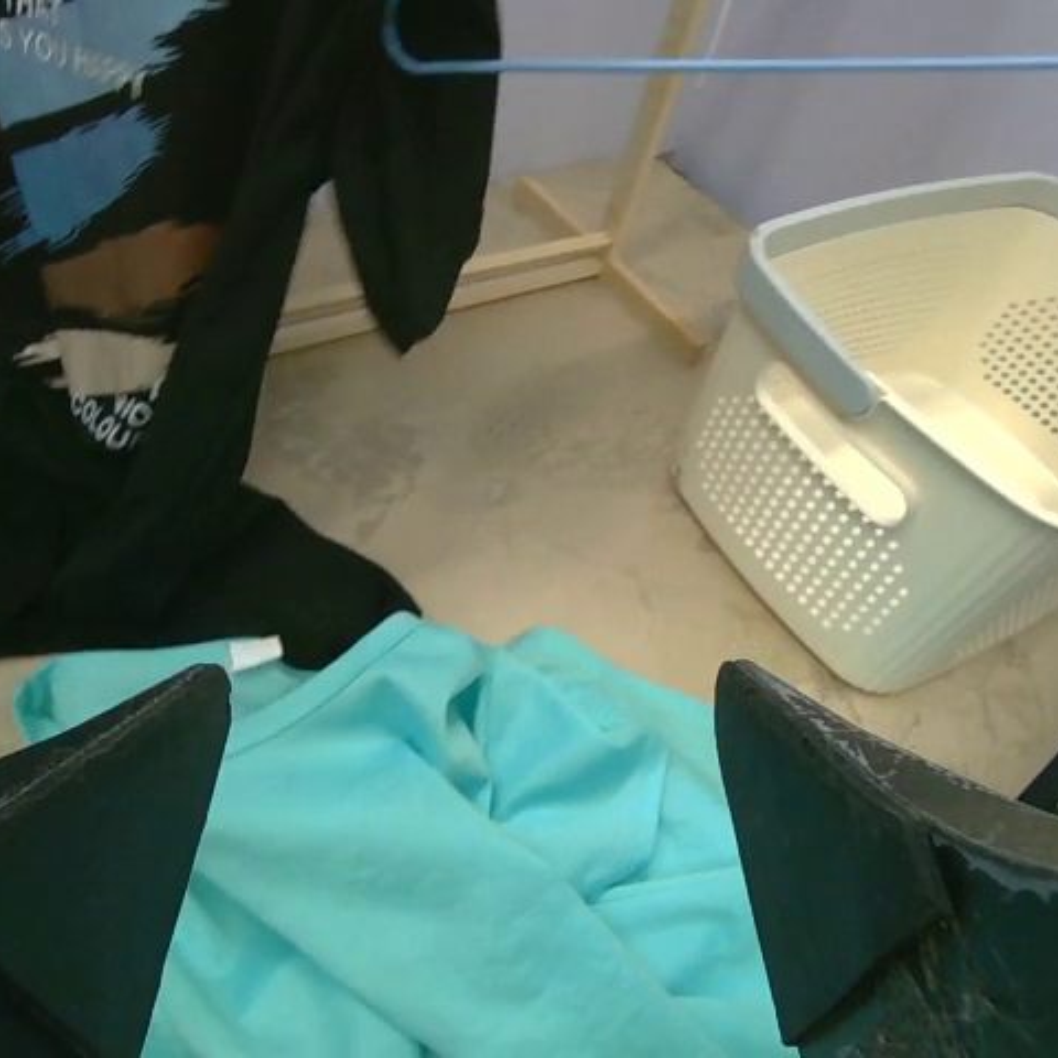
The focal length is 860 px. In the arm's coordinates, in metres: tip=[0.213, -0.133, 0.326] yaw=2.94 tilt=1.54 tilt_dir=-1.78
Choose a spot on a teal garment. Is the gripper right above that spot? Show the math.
Teal garment: pixel (470, 849)
Spot straight below the gripper: (370, 1021)
Gap right in the picture ≈ 0.035 m
Gap up in the picture ≈ 0.061 m
Picture right, in the arm's axes = (cos(yaw), sin(yaw)) = (cos(2.94), sin(2.94)) = (-0.980, 0.200)
Picture up, in the arm's axes = (-sin(yaw), cos(yaw)) = (-0.200, -0.980)
Move = gap right × picture right + gap up × picture up = 0.035 × (-0.980, 0.200) + 0.061 × (-0.200, -0.980) = (-0.047, -0.053) m
Goal = tip + move = (0.213, -0.133) + (-0.047, -0.053) = (0.166, -0.186) m
Length of the move = √((-0.047)² + (-0.053)²) = 0.071 m
Lined up (within 0.02 m)? 0.071 ≥ 0.02, so no
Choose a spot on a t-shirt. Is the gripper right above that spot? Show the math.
T-shirt: pixel (106, 166)
Spot straight below the gripper: (370, 1021)
Gap right in the picture ≈ -0.172 m
Gap up in the picture ≈ 0.334 m
Picture right, in the arm's axes = (cos(yaw), sin(yaw)) = (cos(2.94), sin(2.94)) = (-0.980, 0.200)
Picture up, in the arm's axes = (-sin(yaw), cos(yaw)) = (-0.200, -0.980)
Move = gap right × picture right + gap up × picture up = -0.172 × (-0.980, 0.200) + 0.334 × (-0.200, -0.980) = (0.102, -0.362) m
Goal = tip + move = (0.213, -0.133) + (0.102, -0.362) = (0.315, -0.495) m
Length of the move = √(0.102² + (-0.362)²) = 0.376 m
Lined up (within 0.02 m)? 0.376 ≥ 0.02, so no
